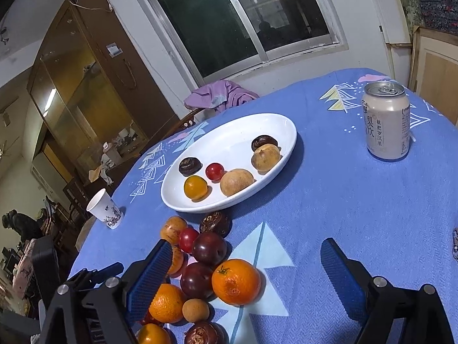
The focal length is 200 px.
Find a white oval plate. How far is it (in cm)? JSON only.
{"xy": [227, 146], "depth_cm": 41.5}
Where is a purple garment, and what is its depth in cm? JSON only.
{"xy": [222, 95], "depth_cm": 104.8}
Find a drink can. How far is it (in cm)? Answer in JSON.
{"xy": [384, 99], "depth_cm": 16.6}
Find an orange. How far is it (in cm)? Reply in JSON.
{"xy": [236, 280], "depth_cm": 15.8}
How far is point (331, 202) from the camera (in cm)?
21.4
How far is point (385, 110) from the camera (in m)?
0.168
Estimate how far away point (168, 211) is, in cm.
34.5
